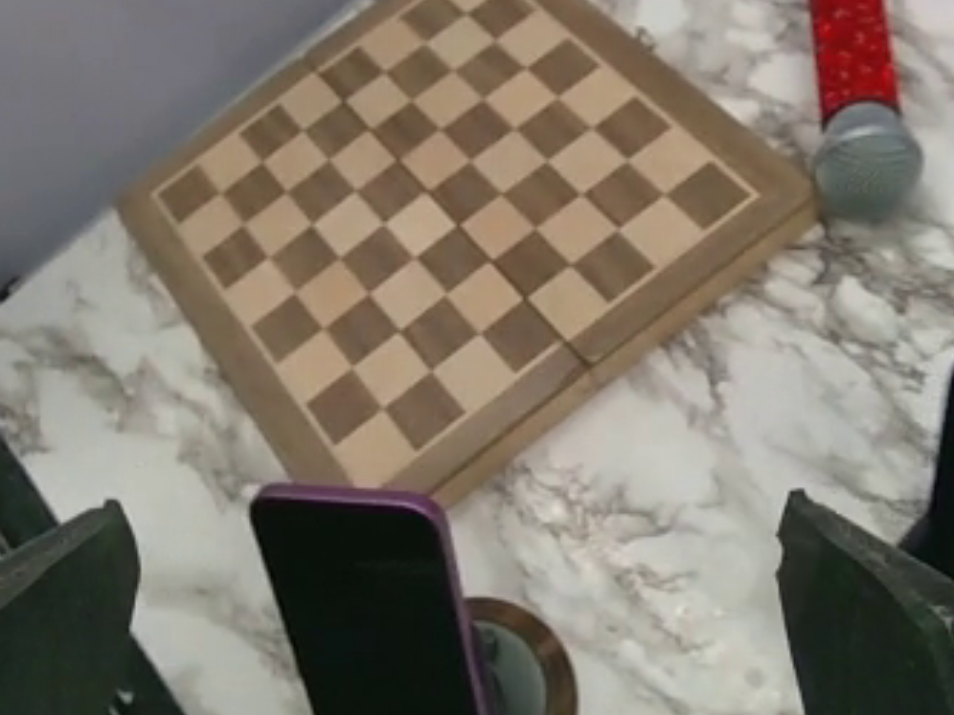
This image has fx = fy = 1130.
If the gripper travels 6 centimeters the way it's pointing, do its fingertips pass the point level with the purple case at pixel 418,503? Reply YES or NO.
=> NO
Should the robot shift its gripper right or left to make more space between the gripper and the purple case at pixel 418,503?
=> right
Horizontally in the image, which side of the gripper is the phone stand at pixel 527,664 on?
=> right
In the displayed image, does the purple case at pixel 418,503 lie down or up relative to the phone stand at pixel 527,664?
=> up
